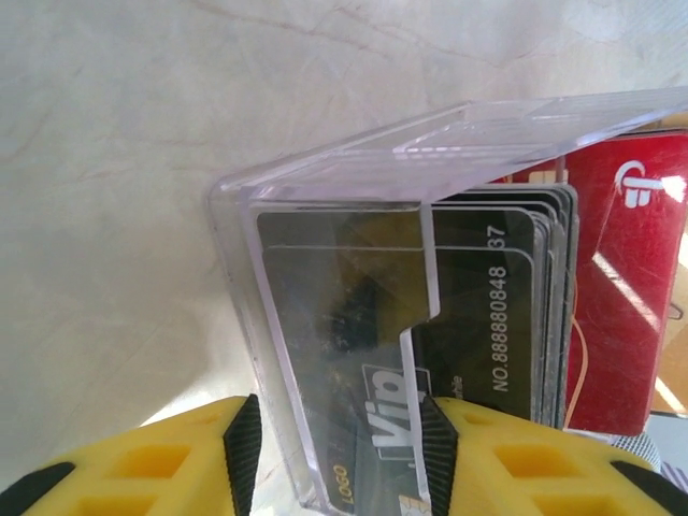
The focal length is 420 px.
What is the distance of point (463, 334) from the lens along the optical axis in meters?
0.082

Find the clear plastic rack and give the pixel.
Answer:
[356, 204]

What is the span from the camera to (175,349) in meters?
0.095

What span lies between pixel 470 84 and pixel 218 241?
10.0 cm

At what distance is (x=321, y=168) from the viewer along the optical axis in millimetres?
102

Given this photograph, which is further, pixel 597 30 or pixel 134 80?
pixel 597 30

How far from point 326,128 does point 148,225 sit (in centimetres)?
4.9

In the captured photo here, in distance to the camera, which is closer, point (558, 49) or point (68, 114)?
point (68, 114)

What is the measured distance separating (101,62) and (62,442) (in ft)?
0.242

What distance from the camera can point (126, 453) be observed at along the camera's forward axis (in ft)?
0.217

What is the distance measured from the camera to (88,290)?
0.266ft

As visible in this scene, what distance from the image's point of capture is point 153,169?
8.3 cm

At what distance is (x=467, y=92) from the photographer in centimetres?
14.0

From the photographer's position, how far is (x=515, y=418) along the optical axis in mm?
76

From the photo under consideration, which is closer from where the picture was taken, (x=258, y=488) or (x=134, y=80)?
(x=134, y=80)

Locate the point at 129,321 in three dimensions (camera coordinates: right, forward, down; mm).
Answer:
(-43, 87, 13)

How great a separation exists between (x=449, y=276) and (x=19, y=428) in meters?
0.086

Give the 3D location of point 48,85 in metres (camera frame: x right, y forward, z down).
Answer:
(-0.048, 0.070, -0.029)
